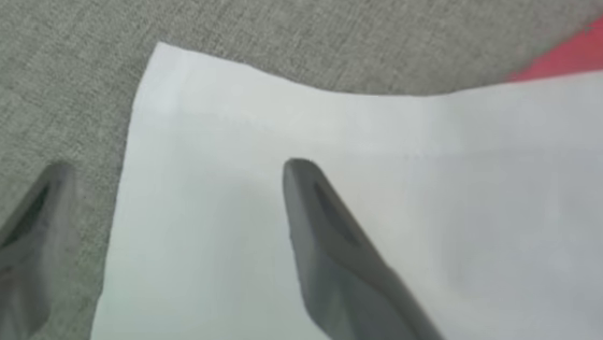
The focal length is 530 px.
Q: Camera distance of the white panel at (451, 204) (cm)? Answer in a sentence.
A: The depth of the white panel at (451, 204) is 17.5 centimeters.
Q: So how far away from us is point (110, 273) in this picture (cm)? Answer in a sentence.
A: From where the picture was taken, point (110, 273) is about 13.3 centimeters away.
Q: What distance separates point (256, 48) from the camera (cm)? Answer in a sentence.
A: From the lens, point (256, 48) is about 16.8 centimeters away.
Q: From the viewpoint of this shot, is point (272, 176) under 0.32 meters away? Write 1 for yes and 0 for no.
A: 1
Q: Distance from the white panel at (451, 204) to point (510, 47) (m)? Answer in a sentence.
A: The vector from point (510, 47) to the white panel at (451, 204) has a length of 0.064 meters.
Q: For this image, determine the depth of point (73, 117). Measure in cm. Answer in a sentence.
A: The depth of point (73, 117) is 14.3 centimeters.
